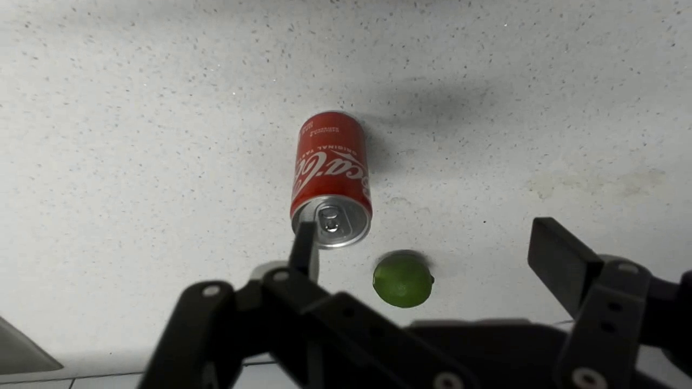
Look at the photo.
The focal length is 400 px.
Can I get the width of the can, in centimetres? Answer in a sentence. It's about 5.3 centimeters across.
